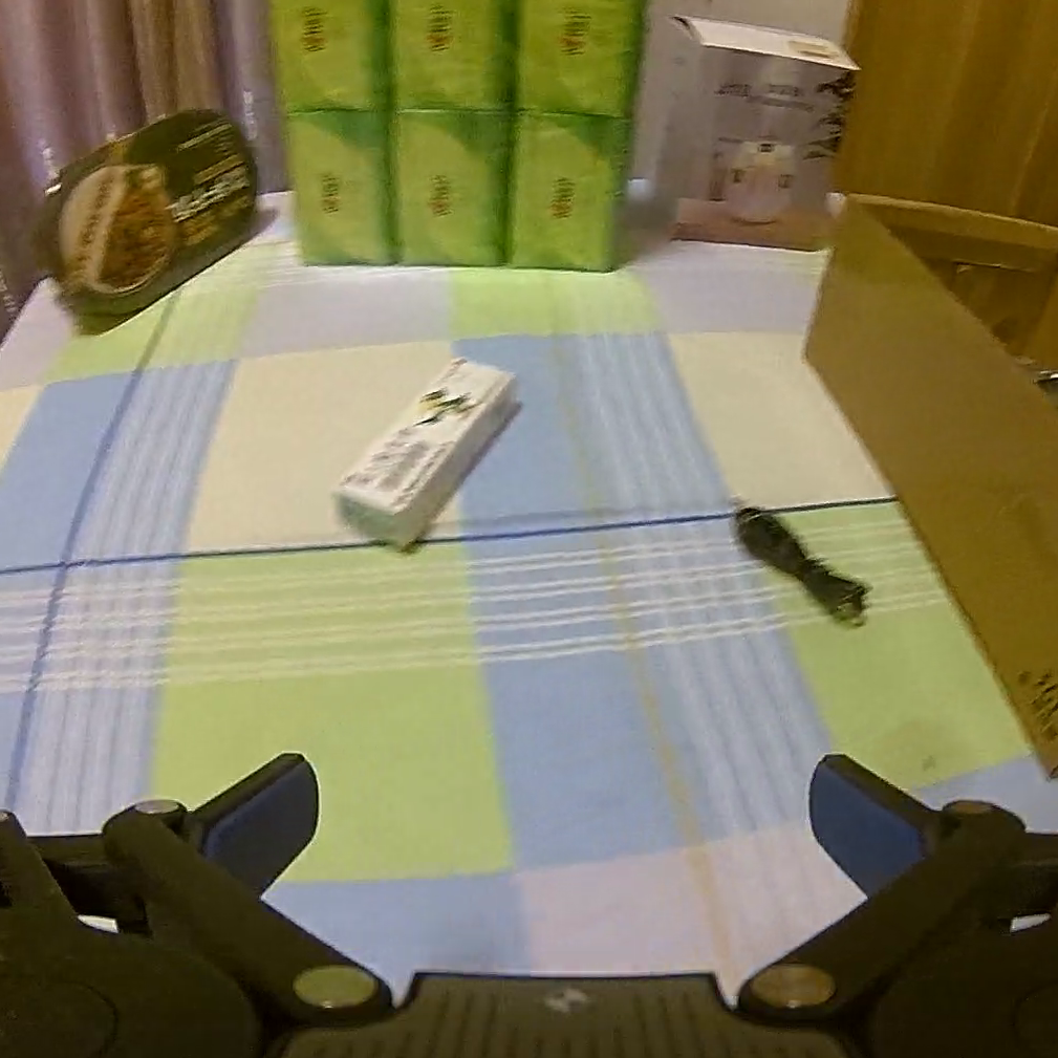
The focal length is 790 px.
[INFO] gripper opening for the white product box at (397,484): 1.8 in
